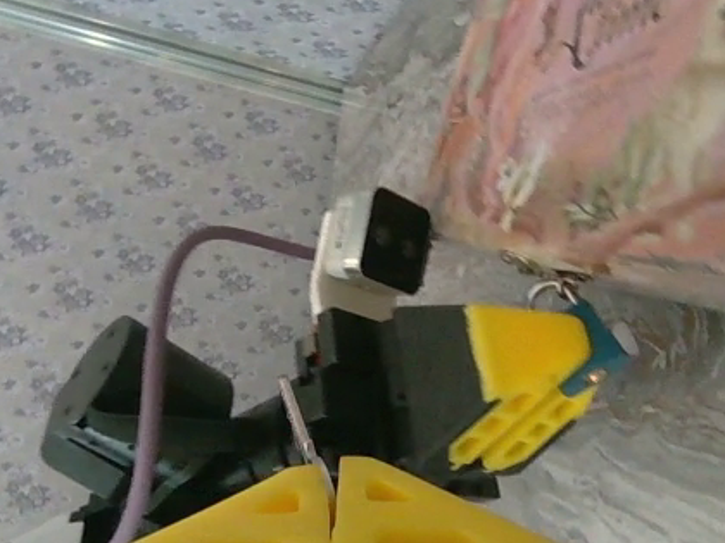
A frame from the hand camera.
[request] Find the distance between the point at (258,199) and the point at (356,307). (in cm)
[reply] 65.6
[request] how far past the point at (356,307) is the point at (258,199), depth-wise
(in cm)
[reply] 62.9
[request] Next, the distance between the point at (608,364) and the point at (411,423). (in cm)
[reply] 6.9
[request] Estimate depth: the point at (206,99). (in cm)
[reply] 92.7
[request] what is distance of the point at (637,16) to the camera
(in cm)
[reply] 18.8
